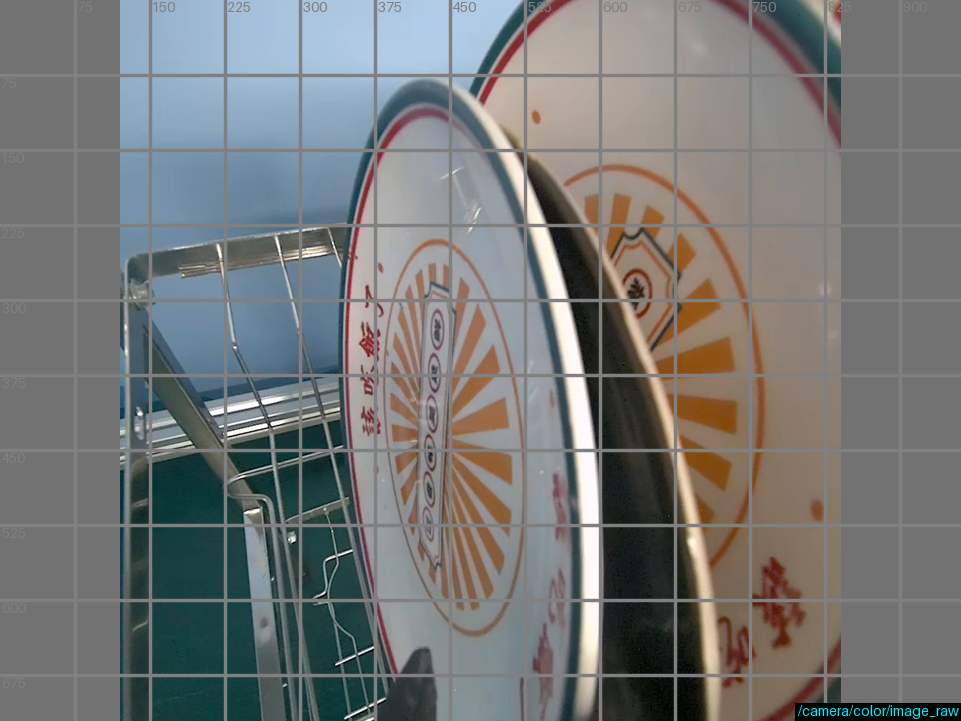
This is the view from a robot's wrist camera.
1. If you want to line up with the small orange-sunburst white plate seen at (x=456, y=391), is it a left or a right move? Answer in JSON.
{"value": "left"}
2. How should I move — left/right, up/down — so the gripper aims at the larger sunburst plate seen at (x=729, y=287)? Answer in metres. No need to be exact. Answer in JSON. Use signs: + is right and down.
{"right_m": 0.04, "down_m": -0.06}
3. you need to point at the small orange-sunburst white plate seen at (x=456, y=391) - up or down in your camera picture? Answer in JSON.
{"value": "up"}
